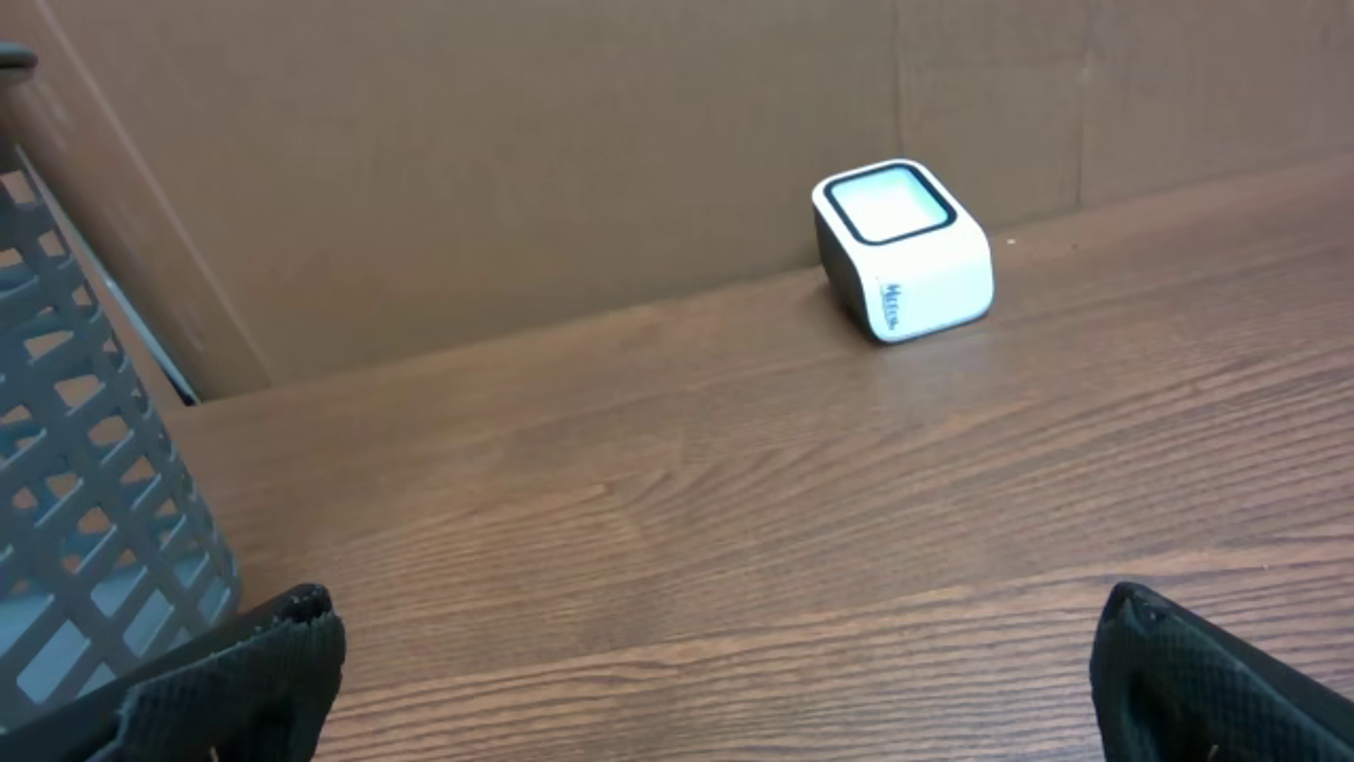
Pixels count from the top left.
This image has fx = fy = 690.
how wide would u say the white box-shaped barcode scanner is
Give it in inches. 4.2
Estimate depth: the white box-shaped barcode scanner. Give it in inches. 17.6
